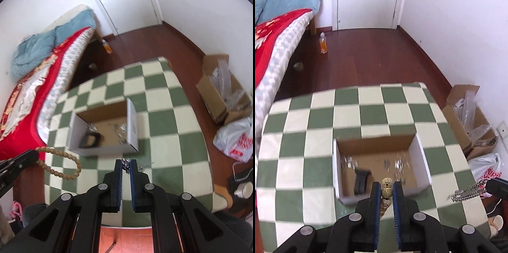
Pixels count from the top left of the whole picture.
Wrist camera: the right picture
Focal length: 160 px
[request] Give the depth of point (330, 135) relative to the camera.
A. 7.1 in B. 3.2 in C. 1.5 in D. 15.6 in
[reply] D. 15.6 in
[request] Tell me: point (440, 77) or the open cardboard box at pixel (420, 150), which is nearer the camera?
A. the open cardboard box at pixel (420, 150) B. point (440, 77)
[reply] A. the open cardboard box at pixel (420, 150)
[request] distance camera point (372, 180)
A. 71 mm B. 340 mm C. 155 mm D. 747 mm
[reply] B. 340 mm
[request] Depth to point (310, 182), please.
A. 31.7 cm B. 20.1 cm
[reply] A. 31.7 cm
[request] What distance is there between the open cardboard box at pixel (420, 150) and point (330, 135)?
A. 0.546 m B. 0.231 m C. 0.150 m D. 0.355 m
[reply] B. 0.231 m
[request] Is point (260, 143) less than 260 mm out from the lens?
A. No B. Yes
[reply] A. No
